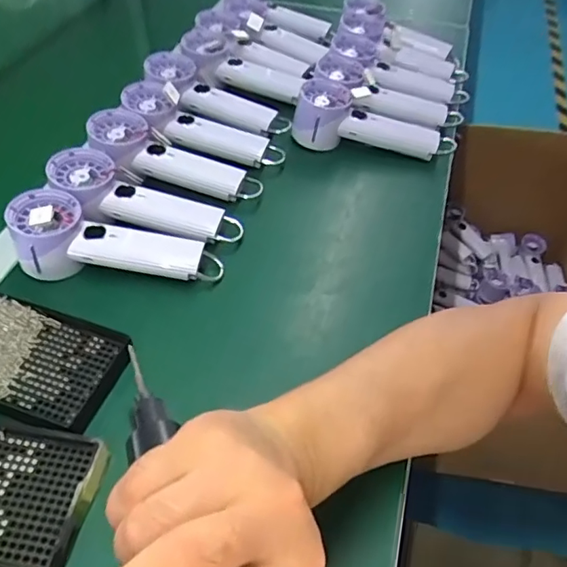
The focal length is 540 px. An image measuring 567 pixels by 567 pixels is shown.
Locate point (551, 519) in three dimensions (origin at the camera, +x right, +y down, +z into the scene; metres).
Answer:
(0.578, 0.509, 1.156)

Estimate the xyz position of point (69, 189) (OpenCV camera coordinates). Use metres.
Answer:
(-0.207, -0.091, 0.518)

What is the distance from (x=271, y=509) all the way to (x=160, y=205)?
0.388 meters

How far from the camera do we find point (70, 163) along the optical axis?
545 mm

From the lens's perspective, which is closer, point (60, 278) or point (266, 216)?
point (60, 278)

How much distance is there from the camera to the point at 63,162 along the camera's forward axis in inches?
21.47

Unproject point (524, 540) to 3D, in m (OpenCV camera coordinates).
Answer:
(0.519, 0.554, 1.152)

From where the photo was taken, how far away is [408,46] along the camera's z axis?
79.0cm

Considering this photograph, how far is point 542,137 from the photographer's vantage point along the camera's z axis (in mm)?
1286

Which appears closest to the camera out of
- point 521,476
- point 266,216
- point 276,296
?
point 276,296

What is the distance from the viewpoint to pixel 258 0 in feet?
2.810

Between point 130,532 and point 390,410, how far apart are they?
16.9cm

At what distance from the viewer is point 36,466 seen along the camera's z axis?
0.377 meters

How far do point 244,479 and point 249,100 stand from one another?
1.823ft

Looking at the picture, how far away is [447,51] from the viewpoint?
82.0cm

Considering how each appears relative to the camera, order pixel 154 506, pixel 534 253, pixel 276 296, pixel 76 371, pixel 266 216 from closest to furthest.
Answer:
pixel 154 506 < pixel 76 371 < pixel 276 296 < pixel 266 216 < pixel 534 253

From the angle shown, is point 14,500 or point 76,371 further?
point 76,371

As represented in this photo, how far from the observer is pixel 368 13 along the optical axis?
811mm

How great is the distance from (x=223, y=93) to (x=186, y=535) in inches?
23.17

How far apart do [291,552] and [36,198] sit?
0.410 m

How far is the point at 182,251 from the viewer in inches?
19.98

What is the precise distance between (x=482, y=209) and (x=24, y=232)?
1222 millimetres
